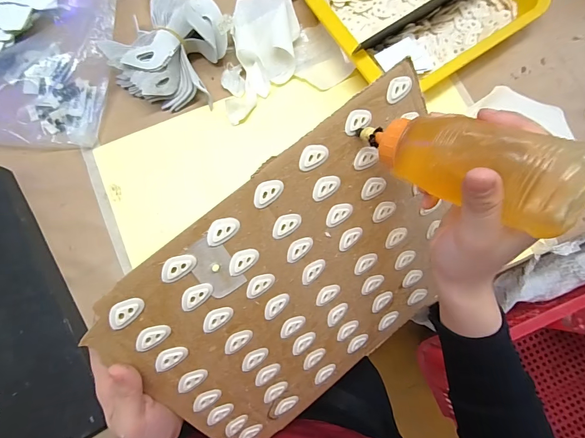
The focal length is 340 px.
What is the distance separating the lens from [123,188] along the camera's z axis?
383 mm

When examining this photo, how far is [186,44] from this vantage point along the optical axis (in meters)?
0.389

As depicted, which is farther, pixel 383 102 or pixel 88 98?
pixel 88 98

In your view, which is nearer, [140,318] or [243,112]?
[140,318]

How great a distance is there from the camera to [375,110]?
0.276 metres

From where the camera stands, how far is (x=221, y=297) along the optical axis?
0.842ft

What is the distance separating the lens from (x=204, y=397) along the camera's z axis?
27.9cm

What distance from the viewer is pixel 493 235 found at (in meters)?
0.208

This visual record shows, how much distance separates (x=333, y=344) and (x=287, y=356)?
0.168 ft

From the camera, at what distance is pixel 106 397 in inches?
9.37

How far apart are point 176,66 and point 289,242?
26.4cm

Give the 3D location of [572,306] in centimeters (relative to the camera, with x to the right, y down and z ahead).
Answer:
(46.4, 14.8, 59.6)

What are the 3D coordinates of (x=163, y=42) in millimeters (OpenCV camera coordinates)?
(-144, -196, 369)

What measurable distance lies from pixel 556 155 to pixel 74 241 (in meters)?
0.424

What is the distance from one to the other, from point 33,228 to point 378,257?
0.369 meters

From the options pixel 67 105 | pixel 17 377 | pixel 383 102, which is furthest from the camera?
pixel 67 105

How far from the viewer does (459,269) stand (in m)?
0.240

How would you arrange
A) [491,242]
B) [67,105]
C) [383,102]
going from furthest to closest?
[67,105] → [383,102] → [491,242]

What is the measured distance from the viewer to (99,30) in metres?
0.372

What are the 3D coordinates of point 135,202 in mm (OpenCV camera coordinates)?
(-184, -18, 381)

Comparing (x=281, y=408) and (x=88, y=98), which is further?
(x=88, y=98)

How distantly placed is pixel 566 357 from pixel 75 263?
939 millimetres

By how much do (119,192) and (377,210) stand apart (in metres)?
0.289
